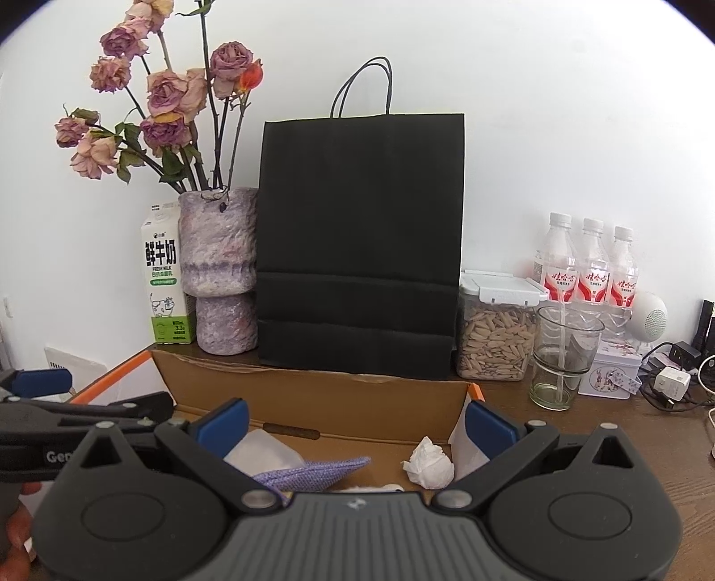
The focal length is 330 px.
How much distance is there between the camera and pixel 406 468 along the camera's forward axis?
0.818ft

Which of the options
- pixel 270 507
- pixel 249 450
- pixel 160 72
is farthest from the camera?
pixel 160 72

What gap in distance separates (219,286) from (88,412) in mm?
341

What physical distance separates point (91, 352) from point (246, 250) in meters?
0.678

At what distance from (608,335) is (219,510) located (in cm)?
54.1

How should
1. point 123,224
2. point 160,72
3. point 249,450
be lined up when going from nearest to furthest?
point 249,450
point 160,72
point 123,224

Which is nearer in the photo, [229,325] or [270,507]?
[270,507]

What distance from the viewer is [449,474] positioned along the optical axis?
238 mm

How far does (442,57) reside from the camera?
14.52 inches

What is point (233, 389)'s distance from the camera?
0.996 ft

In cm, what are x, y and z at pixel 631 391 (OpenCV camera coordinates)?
(37.1, 9.2, 32.9)

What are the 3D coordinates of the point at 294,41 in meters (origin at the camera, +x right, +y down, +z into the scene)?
(-0.104, -0.461, 0.391)

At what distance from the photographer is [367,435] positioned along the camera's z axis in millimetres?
298

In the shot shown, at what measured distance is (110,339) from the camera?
0.667 m

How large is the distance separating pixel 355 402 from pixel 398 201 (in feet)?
0.733

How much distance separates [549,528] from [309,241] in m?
0.387

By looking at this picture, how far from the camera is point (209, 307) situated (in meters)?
0.446

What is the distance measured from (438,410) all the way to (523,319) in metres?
0.181

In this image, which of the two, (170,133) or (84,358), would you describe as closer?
(170,133)

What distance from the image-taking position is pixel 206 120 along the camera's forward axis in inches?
17.48

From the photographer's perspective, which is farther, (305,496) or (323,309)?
(323,309)

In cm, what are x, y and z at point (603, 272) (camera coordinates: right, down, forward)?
(36.1, -7.4, 38.6)

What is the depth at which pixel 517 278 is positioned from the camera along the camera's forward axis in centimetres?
44.4
